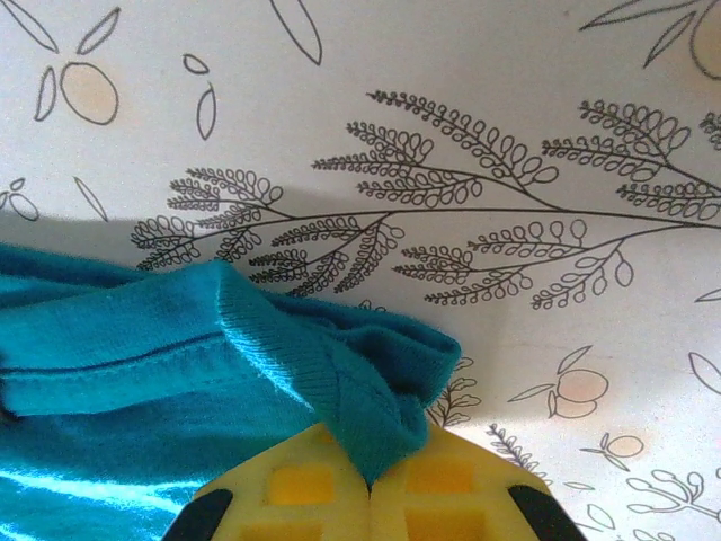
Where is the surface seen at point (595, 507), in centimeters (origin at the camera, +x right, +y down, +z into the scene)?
(5.5, 5.6, 10.2)

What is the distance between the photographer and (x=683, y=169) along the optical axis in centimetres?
6.1

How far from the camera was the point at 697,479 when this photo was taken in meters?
0.093

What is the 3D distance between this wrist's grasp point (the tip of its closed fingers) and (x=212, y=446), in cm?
3.4

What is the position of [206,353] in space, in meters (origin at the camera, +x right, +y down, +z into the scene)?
(-0.030, 0.016, 0.083)

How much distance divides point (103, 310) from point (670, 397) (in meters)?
0.108

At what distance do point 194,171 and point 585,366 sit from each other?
0.255 feet

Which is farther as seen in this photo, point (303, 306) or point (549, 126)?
point (303, 306)

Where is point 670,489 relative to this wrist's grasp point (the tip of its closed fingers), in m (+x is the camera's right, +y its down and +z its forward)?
(0.067, 0.013, 0.003)

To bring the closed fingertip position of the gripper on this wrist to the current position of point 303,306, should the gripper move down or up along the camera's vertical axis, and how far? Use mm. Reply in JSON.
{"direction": "up", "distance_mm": 29}

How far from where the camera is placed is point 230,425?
9.3 centimetres

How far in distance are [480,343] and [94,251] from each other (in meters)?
0.075

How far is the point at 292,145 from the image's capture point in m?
0.067

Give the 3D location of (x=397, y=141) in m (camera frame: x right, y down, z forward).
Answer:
(0.005, -0.019, 0.065)

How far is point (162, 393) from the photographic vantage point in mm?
88

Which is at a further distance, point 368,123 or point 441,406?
point 441,406

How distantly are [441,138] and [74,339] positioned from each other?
0.252 feet

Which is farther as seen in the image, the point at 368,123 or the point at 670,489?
the point at 670,489

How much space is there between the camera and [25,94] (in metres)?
0.069

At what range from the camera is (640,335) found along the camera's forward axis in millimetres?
76

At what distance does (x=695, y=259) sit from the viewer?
0.068 metres

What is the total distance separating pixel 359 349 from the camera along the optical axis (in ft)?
0.264

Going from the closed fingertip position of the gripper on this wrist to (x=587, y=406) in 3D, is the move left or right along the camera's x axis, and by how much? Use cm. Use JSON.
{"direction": "right", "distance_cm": 4.3}

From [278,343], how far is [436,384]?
31 mm

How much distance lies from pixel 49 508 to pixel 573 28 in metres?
0.150
